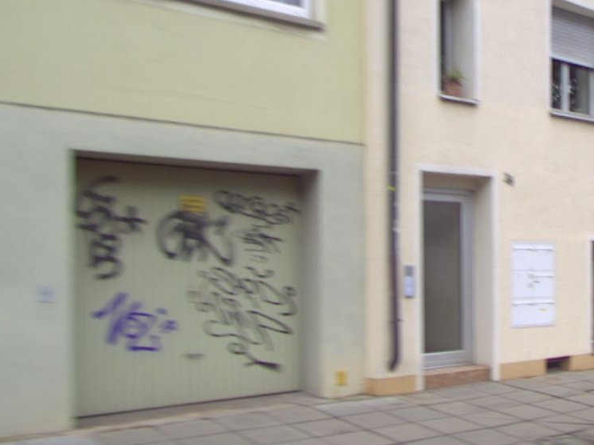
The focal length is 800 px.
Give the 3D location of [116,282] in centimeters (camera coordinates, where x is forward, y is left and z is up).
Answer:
(769, 159, -54)

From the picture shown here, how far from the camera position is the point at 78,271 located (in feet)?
24.7

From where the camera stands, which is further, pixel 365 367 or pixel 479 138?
pixel 479 138

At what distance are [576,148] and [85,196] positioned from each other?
6.09 metres

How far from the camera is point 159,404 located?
7.79m

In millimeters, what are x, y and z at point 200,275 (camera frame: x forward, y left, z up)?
(8053, 909, -506)

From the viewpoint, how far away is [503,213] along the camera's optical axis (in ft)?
30.9

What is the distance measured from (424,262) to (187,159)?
2.75 metres

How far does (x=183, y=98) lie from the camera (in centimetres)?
765

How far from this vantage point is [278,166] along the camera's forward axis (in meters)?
8.05

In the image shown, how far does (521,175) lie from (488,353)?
216 cm

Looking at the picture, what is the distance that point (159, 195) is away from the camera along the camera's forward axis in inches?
313

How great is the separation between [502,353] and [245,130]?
13.1ft

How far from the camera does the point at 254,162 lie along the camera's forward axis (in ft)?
26.2

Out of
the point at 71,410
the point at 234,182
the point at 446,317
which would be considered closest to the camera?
the point at 71,410

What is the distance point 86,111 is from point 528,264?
5307mm

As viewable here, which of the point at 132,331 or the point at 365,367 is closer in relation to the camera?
the point at 132,331

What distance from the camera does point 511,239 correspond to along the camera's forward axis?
9437mm

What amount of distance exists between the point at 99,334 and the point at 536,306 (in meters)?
5.12

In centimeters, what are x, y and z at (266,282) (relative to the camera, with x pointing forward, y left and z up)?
(842, 30, -59)

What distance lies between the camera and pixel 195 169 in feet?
26.5

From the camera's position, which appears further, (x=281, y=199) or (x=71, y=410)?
(x=281, y=199)

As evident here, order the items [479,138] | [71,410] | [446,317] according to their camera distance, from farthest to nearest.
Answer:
[446,317]
[479,138]
[71,410]
